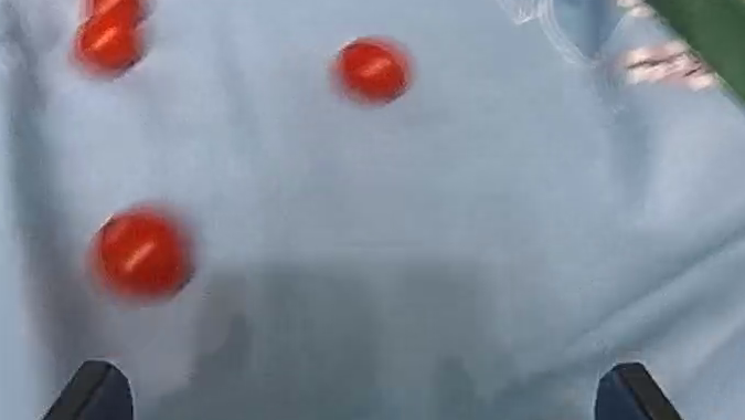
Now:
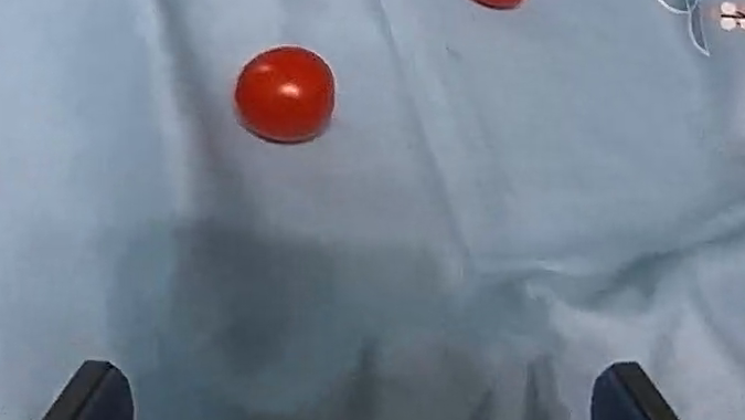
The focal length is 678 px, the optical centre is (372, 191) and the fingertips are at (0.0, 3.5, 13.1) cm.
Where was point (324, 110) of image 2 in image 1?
[185, 260]
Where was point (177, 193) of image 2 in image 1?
[36, 374]
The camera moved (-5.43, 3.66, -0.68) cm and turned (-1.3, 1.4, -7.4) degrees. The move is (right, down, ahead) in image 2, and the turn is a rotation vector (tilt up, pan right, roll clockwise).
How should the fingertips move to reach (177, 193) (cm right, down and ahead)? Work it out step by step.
Match in image 1: (36, 374)
Lens distortion: too large to triangulate
Depth by eye ≈ 18.7 cm
Right of the camera = (x − centre x) × depth / focal length = (177 − 372) × 18.7 / 678 = -5.4 cm
Down from the camera = (y − centre y) × depth / focal length = (193 − 191) × 18.7 / 678 = 0.1 cm
Offset = (right, down, depth) − fingertips = (-5.4, 0.1, 18.7) − (0.0, 3.5, 13.1) = (-5.4, -3.4, 5.6) cm
Is that point where the fingertips would close? no
